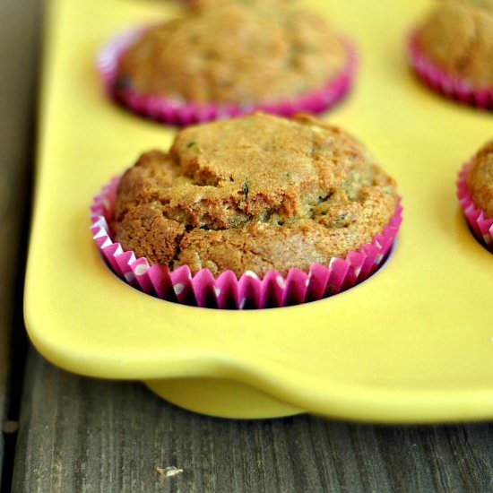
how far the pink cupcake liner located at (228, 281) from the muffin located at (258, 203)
0.8 inches
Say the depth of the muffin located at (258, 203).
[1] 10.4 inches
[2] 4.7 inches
1
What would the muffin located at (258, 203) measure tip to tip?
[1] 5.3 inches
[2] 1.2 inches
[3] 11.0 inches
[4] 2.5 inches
4
